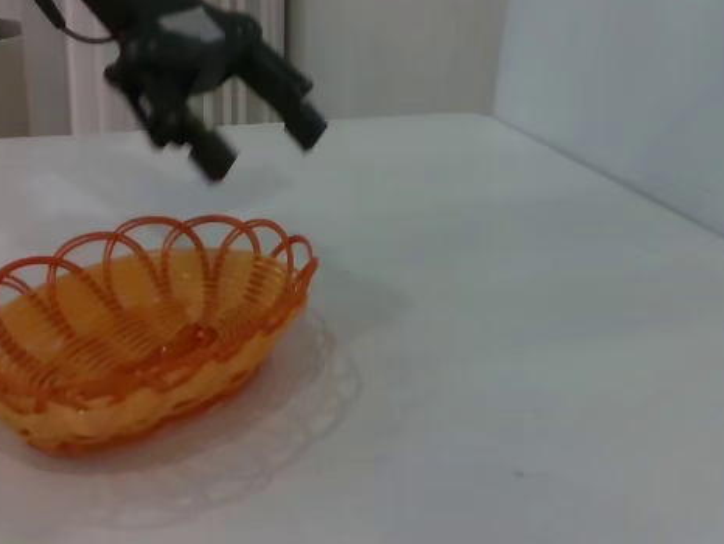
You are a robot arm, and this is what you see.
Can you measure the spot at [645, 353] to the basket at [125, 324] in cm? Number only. 24.1
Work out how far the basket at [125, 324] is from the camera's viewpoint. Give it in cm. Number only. 43.0
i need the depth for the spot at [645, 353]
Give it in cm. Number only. 44.4
